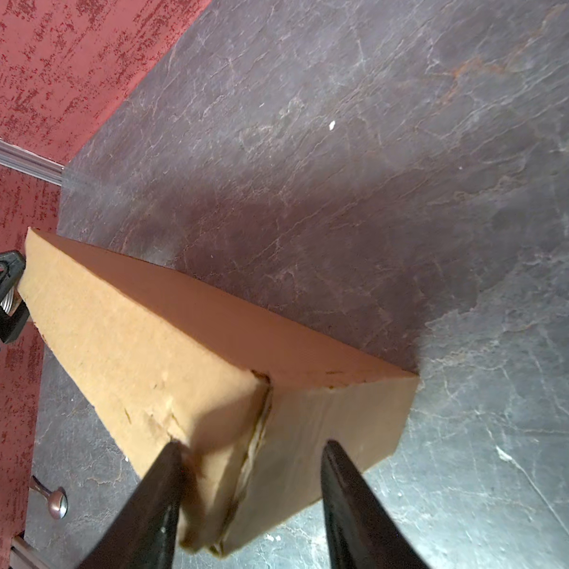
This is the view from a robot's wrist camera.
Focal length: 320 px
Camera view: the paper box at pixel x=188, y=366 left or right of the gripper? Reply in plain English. In the photo, the paper box is found to the left of the gripper.
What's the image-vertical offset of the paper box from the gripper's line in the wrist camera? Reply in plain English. In the end effector frame, the vertical misalignment between the approach axis and the paper box is 2.1 cm up.
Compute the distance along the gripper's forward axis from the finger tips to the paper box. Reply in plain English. The forward offset of the paper box from the gripper's fingertips along the tool axis is 1.4 cm.
